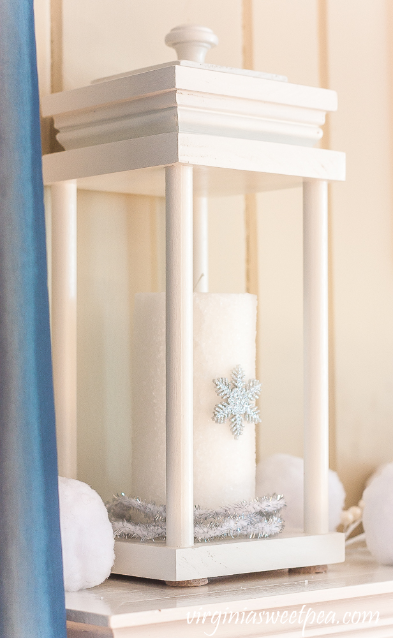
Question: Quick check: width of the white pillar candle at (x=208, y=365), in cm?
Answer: 7.8 cm

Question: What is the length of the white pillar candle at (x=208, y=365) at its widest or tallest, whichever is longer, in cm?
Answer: 13.6 cm

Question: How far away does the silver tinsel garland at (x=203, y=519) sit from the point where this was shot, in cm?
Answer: 74.9 cm

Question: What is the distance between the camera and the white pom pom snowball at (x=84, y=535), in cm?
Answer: 71.0 cm

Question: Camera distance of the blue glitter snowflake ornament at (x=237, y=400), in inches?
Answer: 30.1 in

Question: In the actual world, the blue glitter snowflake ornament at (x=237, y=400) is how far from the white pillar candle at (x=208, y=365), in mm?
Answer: 29 mm

